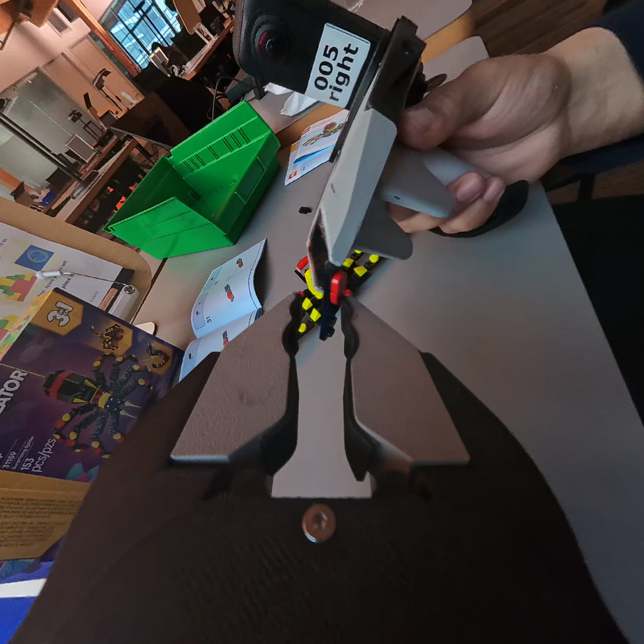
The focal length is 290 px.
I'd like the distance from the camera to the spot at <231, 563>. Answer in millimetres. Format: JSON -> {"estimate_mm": 45}
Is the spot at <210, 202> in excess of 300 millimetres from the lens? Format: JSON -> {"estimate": true}
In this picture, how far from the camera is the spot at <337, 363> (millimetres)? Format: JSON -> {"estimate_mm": 229}
